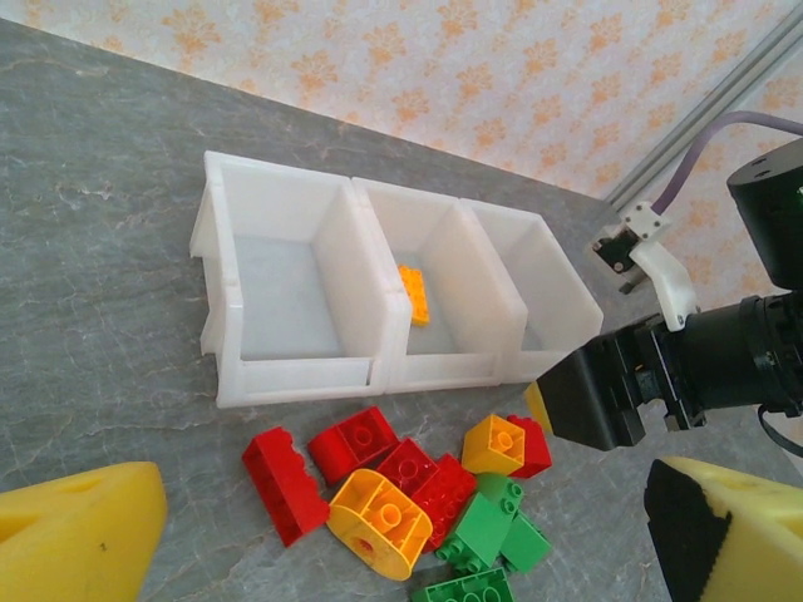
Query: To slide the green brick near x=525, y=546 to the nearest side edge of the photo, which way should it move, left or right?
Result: right
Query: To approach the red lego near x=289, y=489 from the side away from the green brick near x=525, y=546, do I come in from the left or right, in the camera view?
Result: left
